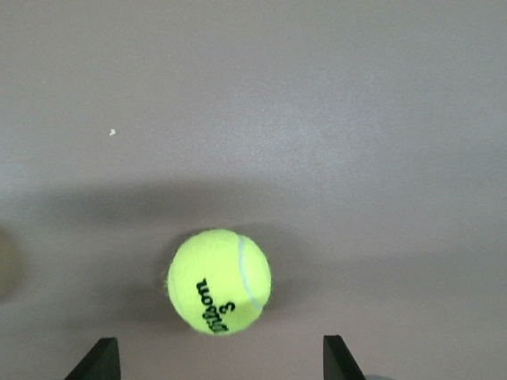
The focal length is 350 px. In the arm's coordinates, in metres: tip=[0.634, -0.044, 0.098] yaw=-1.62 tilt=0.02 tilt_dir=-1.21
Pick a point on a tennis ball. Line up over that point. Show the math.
Tennis ball: pixel (219, 271)
Where the gripper would land: (224, 310)
Gap right in the image ≈ -0.003 m
Gap up in the image ≈ 0.022 m
Image right, in the arm's axes = (cos(yaw), sin(yaw)) = (cos(-1.62), sin(-1.62)) = (-0.049, -0.999)
Image up, in the arm's axes = (-sin(yaw), cos(yaw)) = (0.999, -0.049)
Move = gap right × image right + gap up × image up = -0.003 × (-0.049, -0.999) + 0.022 × (0.999, -0.049) = (0.022, 0.002) m
New position = tip + move = (0.634, -0.044) + (0.022, 0.002) = (0.656, -0.042) m
Length of the move = √(0.022² + 0.002²) = 0.022 m
Already lined up (within 0.02 m)? 0.022 ≥ 0.02, so no
